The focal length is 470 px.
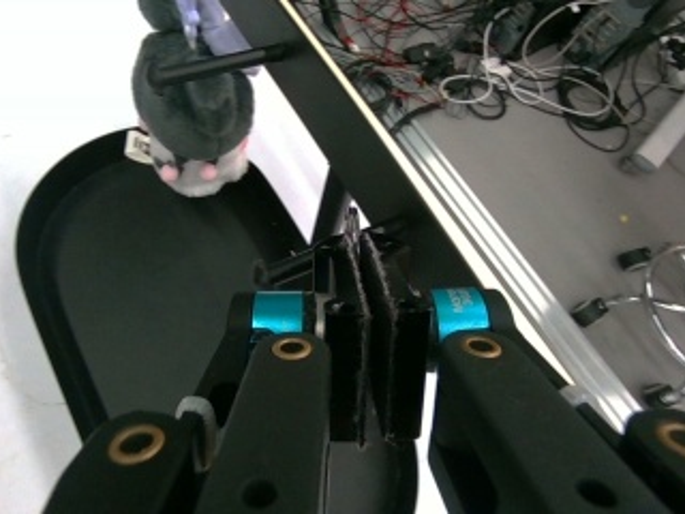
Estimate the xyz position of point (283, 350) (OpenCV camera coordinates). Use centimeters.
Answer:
(-0.9, 1.5, 7.2)

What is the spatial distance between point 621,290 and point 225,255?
3.686 ft

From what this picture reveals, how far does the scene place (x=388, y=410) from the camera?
87mm

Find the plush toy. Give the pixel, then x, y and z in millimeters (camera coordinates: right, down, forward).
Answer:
(191,106), at (-62, -62, 187)

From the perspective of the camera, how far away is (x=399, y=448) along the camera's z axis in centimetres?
26.2

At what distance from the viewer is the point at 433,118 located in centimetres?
126.4

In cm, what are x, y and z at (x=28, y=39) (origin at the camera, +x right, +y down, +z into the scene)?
(-24.2, -16.8, 33.9)

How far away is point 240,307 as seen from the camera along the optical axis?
90 millimetres

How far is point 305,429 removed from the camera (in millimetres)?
55

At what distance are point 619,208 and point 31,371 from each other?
1.36 meters

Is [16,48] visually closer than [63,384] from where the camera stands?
No

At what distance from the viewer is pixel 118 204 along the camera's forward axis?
0.974 feet

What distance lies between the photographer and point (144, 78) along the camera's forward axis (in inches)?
7.95

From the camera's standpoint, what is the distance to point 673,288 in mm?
1155

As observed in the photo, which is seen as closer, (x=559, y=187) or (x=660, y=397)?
(x=660, y=397)

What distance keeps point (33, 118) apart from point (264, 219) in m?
0.18

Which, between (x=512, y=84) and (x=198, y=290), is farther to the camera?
(x=512, y=84)

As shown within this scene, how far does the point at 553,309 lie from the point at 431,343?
1.10 meters
